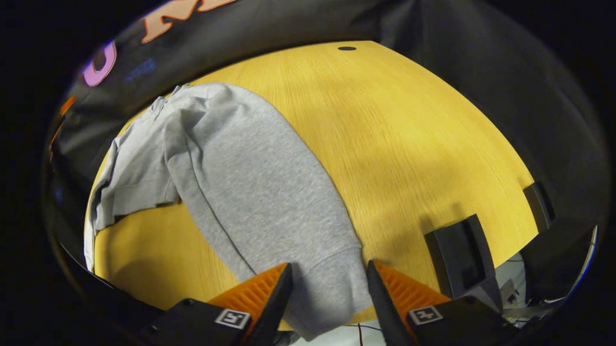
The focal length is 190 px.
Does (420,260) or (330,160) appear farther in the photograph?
(330,160)

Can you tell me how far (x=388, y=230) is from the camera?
0.148 metres

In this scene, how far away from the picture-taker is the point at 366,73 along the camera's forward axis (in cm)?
32.1

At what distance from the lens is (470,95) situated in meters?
0.470

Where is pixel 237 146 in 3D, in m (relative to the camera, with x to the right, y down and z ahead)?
(-0.094, -0.041, 0.239)

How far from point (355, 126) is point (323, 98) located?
0.088 m

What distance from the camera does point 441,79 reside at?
299 millimetres

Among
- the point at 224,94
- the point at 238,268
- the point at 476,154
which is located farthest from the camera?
the point at 224,94

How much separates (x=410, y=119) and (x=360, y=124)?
0.245 feet

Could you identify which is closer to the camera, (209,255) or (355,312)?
(355,312)

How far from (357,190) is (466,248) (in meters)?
0.120

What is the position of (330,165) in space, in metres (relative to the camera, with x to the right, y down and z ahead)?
(0.023, -0.010, 0.199)

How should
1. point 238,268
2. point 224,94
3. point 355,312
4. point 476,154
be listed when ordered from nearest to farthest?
point 355,312 → point 238,268 → point 476,154 → point 224,94

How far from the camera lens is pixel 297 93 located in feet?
0.964

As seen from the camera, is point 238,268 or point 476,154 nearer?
point 238,268

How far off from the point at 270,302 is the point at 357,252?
86 mm

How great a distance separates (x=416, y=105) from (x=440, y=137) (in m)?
0.079

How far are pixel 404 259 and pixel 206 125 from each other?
12.61 inches

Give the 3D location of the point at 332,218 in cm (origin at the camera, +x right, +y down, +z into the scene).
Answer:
(2.1, 4.5, 16.2)

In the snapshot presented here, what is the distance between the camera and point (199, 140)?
25.3 centimetres

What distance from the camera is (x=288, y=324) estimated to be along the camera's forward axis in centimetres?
11.0

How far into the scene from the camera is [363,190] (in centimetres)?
17.5

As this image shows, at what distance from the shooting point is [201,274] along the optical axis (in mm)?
151
